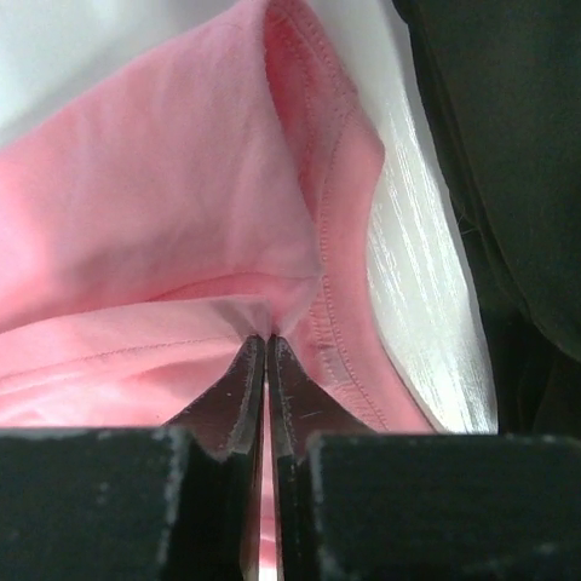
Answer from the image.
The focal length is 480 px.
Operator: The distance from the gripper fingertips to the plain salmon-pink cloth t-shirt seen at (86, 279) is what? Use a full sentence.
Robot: The plain salmon-pink cloth t-shirt seen at (86, 279) is located 8.3 cm from the end effector's fingertips.
